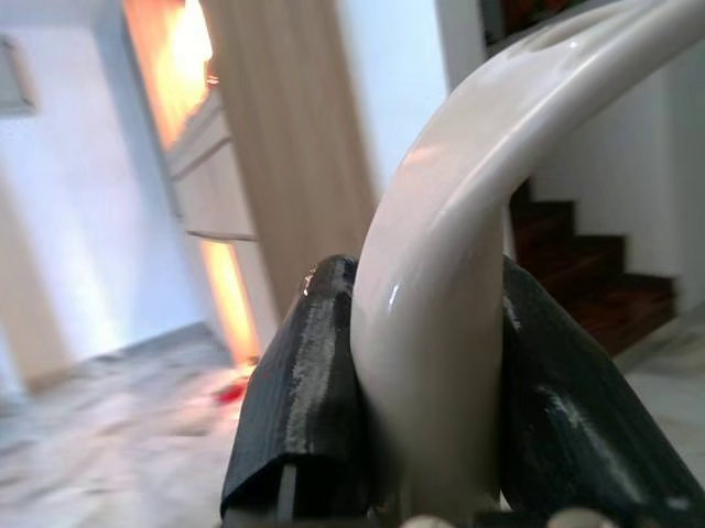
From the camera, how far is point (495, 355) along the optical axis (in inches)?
2.38

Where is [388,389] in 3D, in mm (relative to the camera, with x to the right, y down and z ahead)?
(5, 19, 62)

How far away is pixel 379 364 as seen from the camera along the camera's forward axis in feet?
0.20

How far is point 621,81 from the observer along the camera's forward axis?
0.09 metres

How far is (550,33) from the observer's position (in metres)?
0.09

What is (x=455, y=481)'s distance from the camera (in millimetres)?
62

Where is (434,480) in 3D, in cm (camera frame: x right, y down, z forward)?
(1.1, 3.2, 6.2)

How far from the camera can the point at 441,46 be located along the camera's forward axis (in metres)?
0.96

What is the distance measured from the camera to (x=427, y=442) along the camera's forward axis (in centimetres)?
6.1

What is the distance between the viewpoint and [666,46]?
8.6 centimetres

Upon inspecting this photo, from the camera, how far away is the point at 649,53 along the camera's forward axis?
0.282 feet

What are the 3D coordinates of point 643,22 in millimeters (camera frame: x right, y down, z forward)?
(53, -43, 82)
